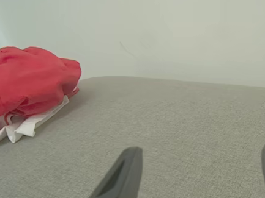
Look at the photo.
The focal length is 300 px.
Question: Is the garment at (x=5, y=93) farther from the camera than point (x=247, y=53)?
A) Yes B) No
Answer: B

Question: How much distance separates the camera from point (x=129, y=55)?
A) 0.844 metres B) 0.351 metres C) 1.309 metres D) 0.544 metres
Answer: A

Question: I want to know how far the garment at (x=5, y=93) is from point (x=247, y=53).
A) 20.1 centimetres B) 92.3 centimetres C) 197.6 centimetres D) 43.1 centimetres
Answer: D

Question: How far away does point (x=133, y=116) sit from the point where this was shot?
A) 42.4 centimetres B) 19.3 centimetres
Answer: A

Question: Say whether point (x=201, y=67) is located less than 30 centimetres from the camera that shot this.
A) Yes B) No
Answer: B

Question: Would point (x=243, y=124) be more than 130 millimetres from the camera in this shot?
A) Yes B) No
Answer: A

